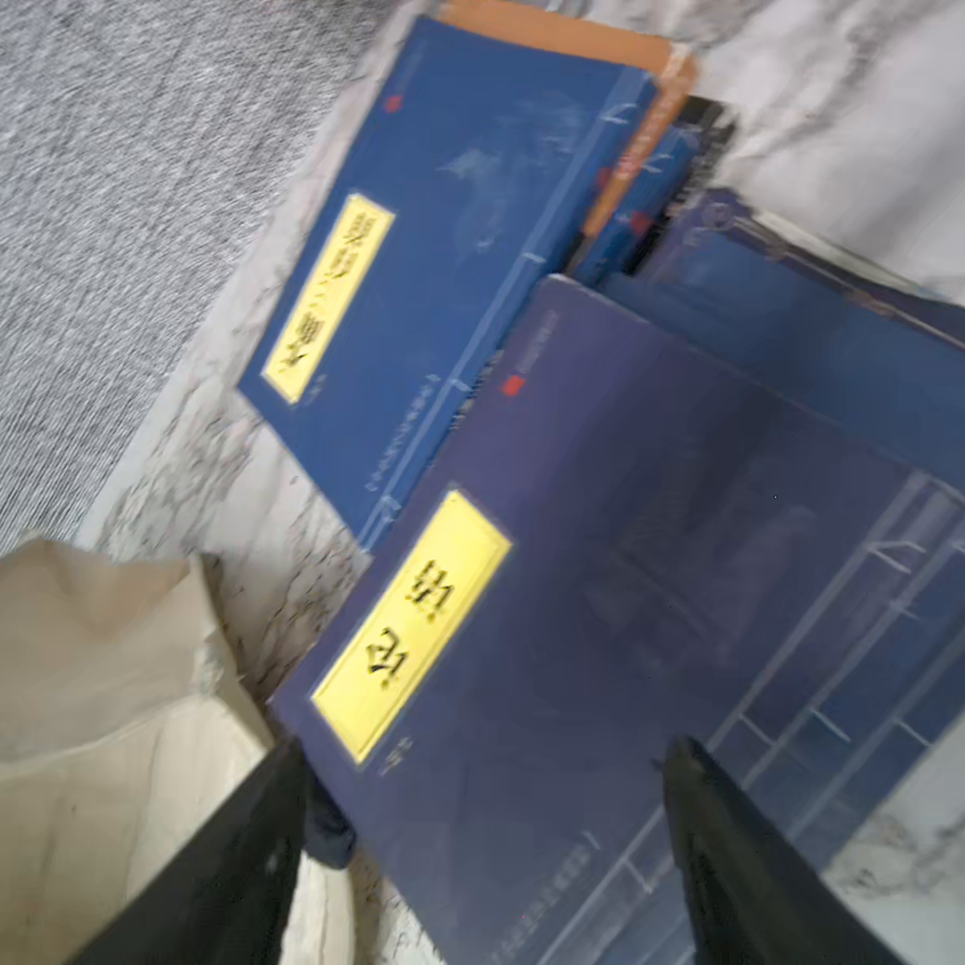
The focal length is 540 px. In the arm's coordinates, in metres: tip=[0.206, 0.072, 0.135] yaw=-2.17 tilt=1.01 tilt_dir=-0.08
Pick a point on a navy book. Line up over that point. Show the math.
Navy book: at (494, 129)
Spot straight below the gripper: (664, 747)
Offset right in the image ≈ -0.034 m
Offset up in the image ≈ 0.214 m
Image right, in the arm's axes = (cos(yaw), sin(yaw)) = (cos(-2.17), sin(-2.17)) = (-0.564, -0.826)
Image up, in the arm's axes = (-sin(yaw), cos(yaw)) = (0.826, -0.564)
Move = offset right * image right + offset up * image up = -0.034 * (-0.564, -0.826) + 0.214 * (0.826, -0.564) = (0.196, -0.093) m
New position = tip + move = (0.206, 0.072) + (0.196, -0.093) = (0.402, -0.021) m
Distance to move = sqrt(0.196^2 + (-0.093)^2) = 0.217 m
Already lined up (within 0.02 m)? 0.217 >= 0.02, so no
